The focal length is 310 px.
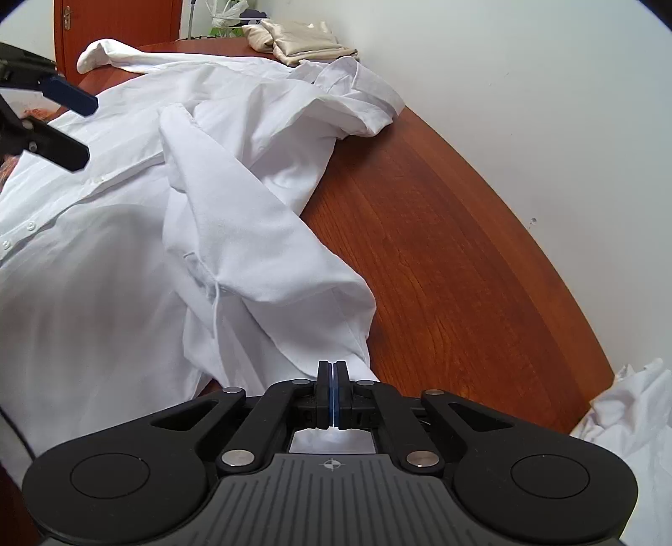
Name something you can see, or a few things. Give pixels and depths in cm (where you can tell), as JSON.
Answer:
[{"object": "sleeve", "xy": [260, 235], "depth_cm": 19.0}, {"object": "tabletop", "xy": [441, 235], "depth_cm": 35.0}, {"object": "crumpled white cloth", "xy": [629, 420]}, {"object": "shirt", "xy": [84, 273], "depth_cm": 20.4}, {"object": "beige cloth", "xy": [297, 42], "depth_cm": 60.2}]

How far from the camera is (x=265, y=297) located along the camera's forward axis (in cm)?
18.3

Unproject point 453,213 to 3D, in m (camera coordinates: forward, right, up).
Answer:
(0.383, 0.158, 0.101)

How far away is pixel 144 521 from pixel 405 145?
20.65 inches

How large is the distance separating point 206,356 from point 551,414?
319 mm

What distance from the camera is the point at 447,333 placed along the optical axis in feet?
0.900

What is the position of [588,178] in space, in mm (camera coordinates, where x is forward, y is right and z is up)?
(290, 332, 146)

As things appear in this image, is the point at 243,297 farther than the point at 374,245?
No

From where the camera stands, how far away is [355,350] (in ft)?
0.667

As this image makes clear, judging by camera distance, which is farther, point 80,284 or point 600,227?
point 600,227

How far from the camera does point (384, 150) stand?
0.434m

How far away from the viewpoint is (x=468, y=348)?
0.270 metres

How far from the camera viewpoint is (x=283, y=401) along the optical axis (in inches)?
3.34

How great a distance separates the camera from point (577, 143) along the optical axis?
28.9 centimetres

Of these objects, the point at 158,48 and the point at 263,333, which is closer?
the point at 263,333

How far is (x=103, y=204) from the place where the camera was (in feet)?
0.810

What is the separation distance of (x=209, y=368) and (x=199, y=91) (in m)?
0.442

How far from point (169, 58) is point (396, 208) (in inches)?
24.21
